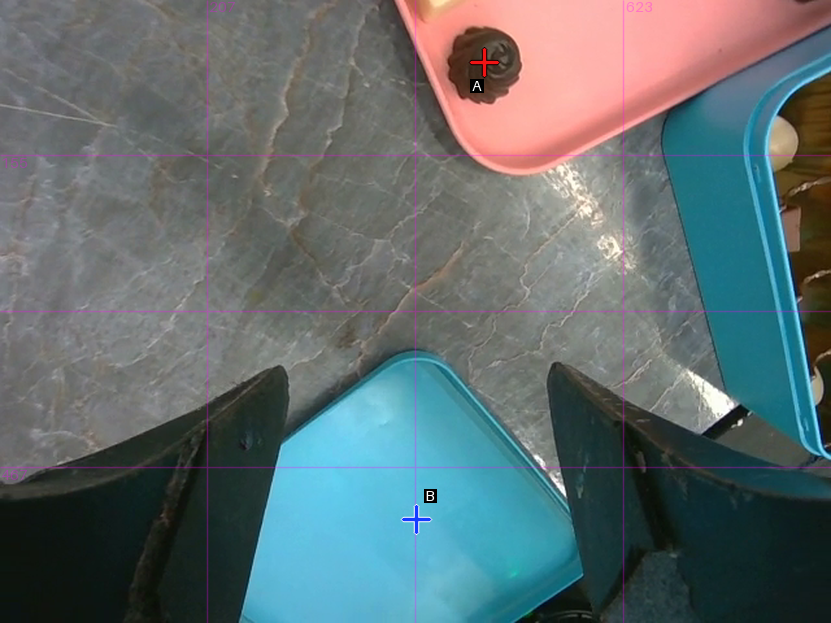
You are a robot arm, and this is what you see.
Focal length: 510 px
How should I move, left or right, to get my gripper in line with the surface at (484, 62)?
right
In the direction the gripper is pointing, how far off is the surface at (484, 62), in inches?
4.6
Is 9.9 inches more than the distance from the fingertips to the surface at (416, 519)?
Yes
